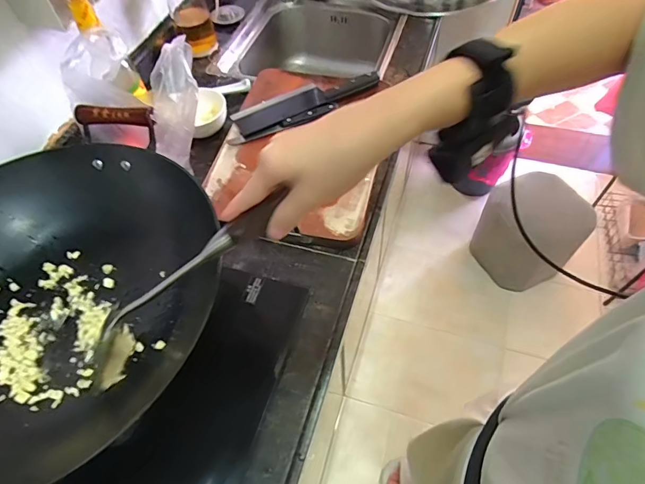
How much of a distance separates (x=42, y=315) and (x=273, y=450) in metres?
0.344

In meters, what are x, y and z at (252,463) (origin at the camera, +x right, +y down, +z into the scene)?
(-0.082, 0.262, 0.497)

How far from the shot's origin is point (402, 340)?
1375 millimetres

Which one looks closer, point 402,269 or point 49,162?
point 49,162

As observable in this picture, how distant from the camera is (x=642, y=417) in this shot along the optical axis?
0.200m

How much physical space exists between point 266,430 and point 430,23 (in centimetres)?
103.5

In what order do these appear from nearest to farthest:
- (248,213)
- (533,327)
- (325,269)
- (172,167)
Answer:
(248,213) < (172,167) < (325,269) < (533,327)

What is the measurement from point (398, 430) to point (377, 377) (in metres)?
0.158

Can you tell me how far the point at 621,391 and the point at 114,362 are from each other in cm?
48.0

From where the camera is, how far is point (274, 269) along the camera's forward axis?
2.105 feet

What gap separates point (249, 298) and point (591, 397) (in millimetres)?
452

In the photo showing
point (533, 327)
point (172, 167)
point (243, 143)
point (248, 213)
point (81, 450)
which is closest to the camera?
point (248, 213)

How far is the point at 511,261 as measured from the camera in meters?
1.415

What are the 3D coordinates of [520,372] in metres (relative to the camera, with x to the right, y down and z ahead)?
(0.615, 0.404, 1.305)

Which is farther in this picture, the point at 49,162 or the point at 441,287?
the point at 441,287

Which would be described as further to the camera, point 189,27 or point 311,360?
point 189,27

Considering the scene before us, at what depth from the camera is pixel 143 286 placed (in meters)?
0.553

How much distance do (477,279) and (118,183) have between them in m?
1.241

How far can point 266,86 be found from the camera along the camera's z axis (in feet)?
2.908

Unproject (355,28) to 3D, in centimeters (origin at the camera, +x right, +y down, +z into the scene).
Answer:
(9.3, -60.2, 118.7)

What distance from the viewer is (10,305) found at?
21.34 inches

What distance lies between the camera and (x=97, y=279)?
1.867ft

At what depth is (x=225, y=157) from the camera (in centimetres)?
74.9
